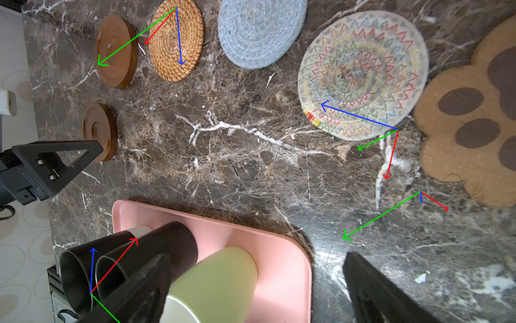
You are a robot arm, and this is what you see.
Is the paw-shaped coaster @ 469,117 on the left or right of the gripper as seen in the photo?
right
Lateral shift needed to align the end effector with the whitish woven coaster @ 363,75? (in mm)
99mm right
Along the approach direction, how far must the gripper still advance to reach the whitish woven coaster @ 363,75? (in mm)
118mm
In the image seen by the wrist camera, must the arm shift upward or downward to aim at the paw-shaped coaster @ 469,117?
up
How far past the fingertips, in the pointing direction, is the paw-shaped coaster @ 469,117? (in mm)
75mm
